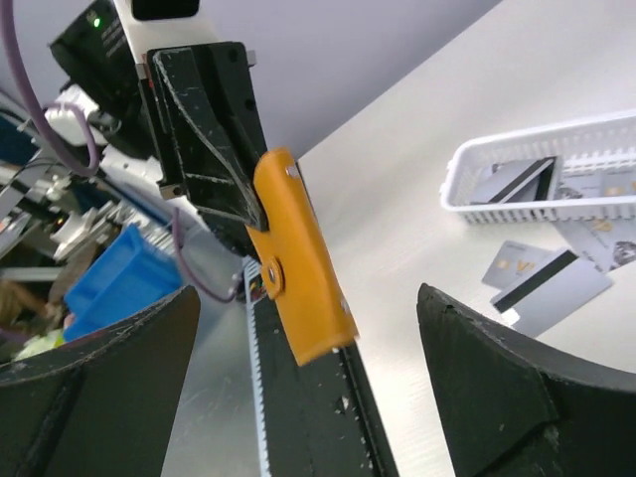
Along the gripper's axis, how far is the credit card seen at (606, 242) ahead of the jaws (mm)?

138

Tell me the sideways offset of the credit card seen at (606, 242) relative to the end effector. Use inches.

right by 10.2

